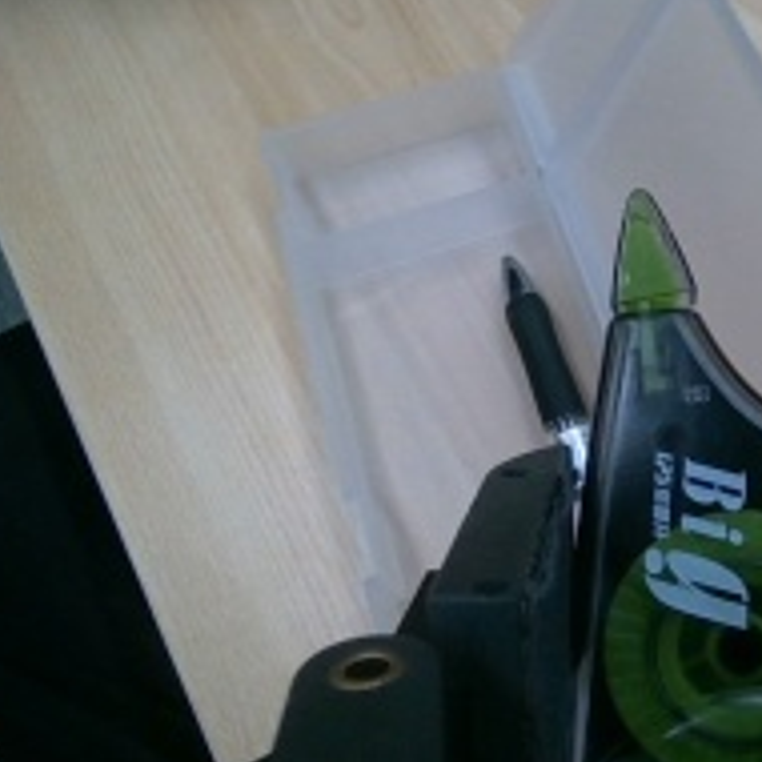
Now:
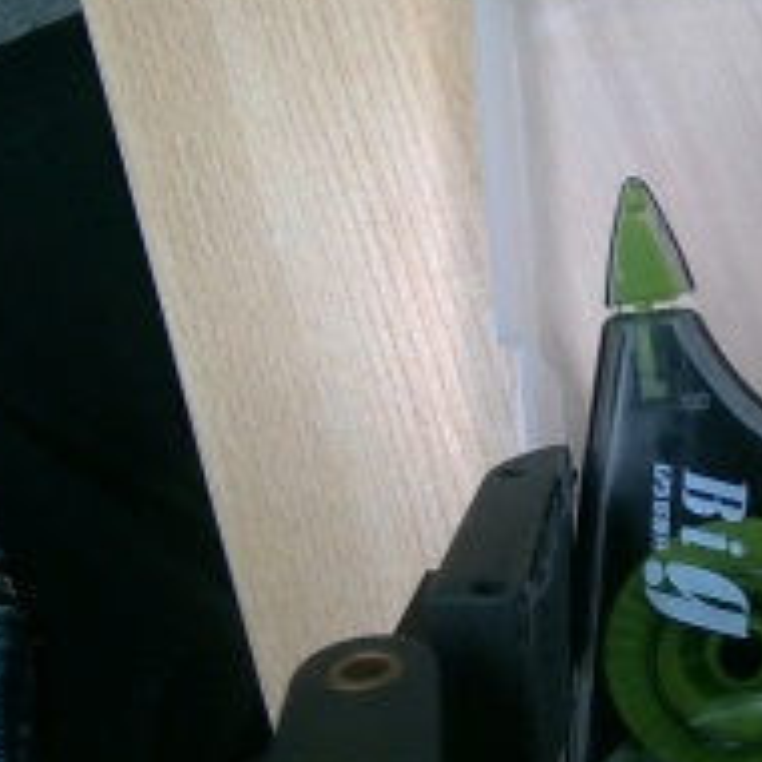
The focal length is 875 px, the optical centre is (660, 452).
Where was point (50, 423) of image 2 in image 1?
[5, 643]
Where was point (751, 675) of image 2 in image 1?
moved
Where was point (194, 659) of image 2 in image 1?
out of view
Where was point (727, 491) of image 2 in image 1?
moved
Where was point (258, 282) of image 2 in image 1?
[181, 494]
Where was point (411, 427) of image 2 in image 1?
[292, 564]
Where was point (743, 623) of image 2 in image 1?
moved
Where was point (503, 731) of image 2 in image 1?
on the gripper
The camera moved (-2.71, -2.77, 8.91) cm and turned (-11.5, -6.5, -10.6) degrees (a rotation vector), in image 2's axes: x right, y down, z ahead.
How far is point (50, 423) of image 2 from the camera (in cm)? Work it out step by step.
In image 1: (5, 643)
Lens distortion: too large to triangulate
Depth by eye ≈ 23.0 cm
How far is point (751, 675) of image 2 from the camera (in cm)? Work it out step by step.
In image 1: it moved, so can't triangulate
Depth by eye ≈ 8.8 cm
